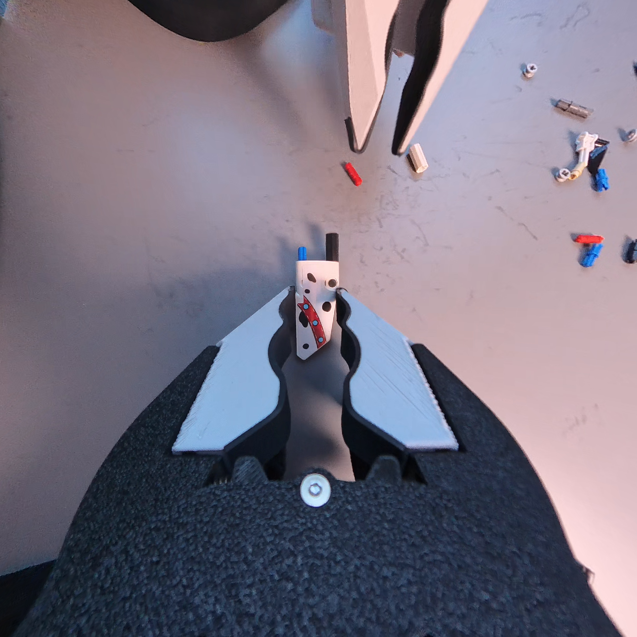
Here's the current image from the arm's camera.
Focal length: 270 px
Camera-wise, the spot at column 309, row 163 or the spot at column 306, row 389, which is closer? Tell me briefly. The spot at column 306, row 389, I think.
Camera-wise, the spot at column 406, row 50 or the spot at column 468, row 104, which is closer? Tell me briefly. The spot at column 406, row 50, I think.
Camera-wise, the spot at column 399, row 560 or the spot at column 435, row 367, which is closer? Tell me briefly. The spot at column 399, row 560, I think.
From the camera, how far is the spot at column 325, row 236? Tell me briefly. It's 6.5in away.
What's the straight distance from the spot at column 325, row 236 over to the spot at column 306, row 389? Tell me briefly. Around 3.6in, point to point.
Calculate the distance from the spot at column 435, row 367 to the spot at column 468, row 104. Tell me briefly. Best guess: 8.1in.
